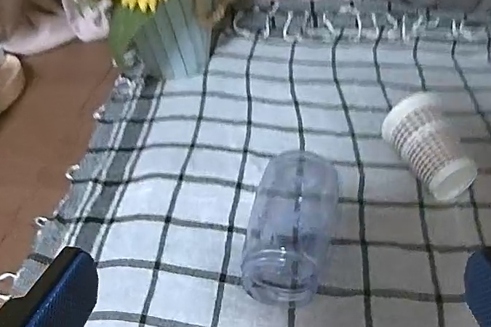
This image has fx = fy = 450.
<question>If you covered the half of the photo that does show the patterned paper cup, which half would stay visible, left or right? Return JSON.</question>
<answer>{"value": "left"}</answer>
<question>If the camera pans steadily, which direction, right or left, keeps the patterned paper cup in view the longest? Return JSON.</question>
<answer>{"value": "right"}</answer>
